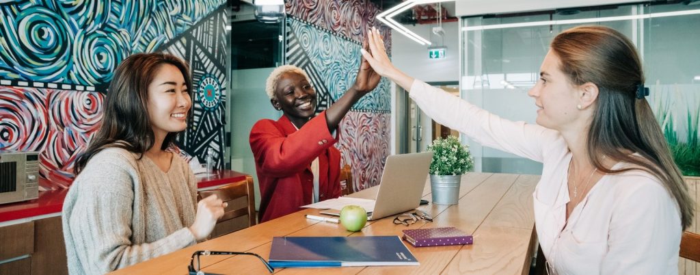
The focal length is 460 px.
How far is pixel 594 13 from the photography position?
524cm

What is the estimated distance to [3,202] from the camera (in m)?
2.22

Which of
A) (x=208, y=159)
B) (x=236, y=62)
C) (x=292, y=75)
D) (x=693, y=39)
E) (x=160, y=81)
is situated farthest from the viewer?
(x=236, y=62)

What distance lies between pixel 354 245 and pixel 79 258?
83 centimetres

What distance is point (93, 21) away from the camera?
9.84 ft

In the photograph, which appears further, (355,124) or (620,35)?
(355,124)

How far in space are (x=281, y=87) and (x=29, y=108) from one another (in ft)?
4.75

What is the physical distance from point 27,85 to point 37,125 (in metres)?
0.24

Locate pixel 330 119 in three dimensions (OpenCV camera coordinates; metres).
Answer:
(-0.09, -0.09, 2.23)

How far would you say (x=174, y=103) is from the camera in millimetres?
1728

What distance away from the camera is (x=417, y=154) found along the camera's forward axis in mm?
1862

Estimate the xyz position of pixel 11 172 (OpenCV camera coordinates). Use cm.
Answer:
(-168, 17, 227)

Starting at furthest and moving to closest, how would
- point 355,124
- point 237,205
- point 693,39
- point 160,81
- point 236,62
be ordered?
point 355,124
point 236,62
point 693,39
point 237,205
point 160,81

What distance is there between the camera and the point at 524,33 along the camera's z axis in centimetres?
545

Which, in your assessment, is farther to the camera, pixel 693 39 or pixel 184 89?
pixel 693 39

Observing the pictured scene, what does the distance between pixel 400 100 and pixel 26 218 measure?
7.38 m

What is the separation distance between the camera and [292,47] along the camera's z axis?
526 centimetres

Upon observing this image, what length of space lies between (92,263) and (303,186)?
1.35 m

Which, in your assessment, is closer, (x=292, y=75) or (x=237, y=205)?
(x=237, y=205)

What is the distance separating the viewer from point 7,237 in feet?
6.72

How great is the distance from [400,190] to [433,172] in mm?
343

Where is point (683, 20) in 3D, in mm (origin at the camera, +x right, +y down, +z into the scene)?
(3554, -1248, 4863)

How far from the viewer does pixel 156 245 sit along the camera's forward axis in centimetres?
141
